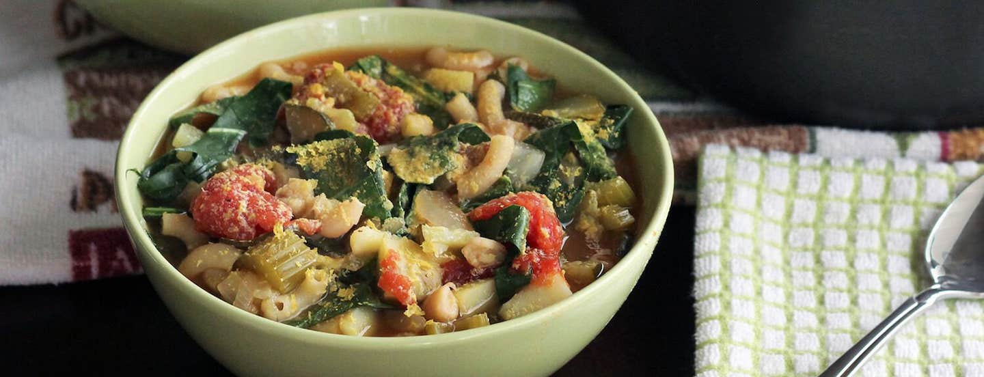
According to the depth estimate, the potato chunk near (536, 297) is 0.406 m from the camera.
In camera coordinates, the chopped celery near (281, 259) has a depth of 0.409 m.
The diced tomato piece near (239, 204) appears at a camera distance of 0.415 m.
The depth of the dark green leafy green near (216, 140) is 0.455 m.
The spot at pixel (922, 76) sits 0.488 m from the camera.
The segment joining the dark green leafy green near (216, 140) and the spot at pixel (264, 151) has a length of 0.015 m.
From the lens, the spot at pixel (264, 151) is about 0.457 m away.
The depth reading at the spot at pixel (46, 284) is 0.467 m.
